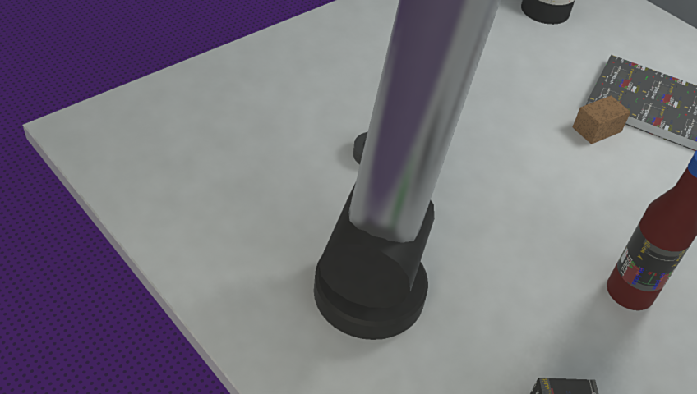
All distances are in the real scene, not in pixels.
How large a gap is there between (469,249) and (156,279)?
0.391 m

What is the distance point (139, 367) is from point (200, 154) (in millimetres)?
745

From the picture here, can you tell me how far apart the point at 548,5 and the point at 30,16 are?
175.7cm

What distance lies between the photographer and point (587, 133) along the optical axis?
115.1cm

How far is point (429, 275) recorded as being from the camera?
3.145ft

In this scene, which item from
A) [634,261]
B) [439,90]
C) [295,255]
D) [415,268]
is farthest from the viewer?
[295,255]

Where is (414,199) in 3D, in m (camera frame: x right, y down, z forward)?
(0.064, 0.002, 0.752)

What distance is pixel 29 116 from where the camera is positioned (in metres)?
2.128

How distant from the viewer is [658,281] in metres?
0.907

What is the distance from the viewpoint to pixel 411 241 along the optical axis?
0.816 meters

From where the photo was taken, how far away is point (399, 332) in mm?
887

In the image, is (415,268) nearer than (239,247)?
Yes

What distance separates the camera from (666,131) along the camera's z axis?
3.827 feet

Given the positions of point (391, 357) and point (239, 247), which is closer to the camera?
point (391, 357)

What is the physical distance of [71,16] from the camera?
2456mm

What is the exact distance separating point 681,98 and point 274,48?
0.649m

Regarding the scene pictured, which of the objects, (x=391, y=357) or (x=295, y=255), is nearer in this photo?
(x=391, y=357)

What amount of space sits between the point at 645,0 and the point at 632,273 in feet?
2.410

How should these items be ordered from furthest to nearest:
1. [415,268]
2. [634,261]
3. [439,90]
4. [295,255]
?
[295,255]
[634,261]
[415,268]
[439,90]

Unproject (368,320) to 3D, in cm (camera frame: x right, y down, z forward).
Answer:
(2.2, 13.8, 86.3)

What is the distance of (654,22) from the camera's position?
4.577ft

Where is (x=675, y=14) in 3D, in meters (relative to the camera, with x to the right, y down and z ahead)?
(0.596, -0.333, 1.413)

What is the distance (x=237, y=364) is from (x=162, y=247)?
0.192 m
